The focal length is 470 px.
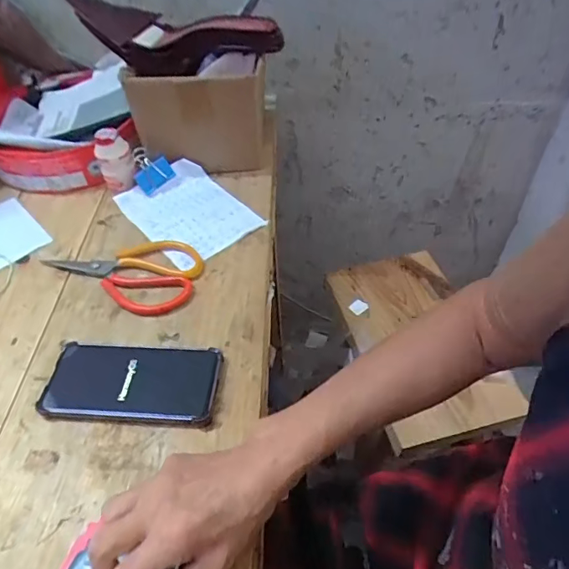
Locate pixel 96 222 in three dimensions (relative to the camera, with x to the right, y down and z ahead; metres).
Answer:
(-0.257, -0.084, 0.635)

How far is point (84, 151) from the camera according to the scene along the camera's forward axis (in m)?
0.67

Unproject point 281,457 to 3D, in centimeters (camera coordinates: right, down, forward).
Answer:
(-0.2, 12.5, 33.5)

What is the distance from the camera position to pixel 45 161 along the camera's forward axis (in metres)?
0.67

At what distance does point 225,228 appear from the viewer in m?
0.61

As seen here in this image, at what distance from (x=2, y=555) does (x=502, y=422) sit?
57.8cm

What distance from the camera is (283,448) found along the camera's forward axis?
338 mm

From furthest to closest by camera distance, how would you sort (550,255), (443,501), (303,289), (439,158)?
(303,289), (439,158), (443,501), (550,255)

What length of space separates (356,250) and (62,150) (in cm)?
67.3

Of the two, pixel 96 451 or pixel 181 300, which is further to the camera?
pixel 181 300

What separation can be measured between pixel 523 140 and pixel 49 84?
865 millimetres

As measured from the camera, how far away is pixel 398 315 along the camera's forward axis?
76.2cm

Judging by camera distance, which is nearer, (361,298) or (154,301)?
(154,301)

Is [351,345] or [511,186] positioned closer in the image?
[351,345]

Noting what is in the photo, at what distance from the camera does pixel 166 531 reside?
29.9cm

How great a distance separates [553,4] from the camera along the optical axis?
71.7 centimetres

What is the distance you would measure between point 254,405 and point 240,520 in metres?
0.12

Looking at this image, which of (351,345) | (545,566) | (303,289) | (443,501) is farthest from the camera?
(303,289)

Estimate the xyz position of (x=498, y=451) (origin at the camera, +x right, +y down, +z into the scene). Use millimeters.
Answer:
(232, 181, 505)

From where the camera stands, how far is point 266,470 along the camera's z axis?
1.082 ft

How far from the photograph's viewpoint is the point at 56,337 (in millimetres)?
502

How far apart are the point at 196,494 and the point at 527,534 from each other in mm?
201

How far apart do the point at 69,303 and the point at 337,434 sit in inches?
14.02
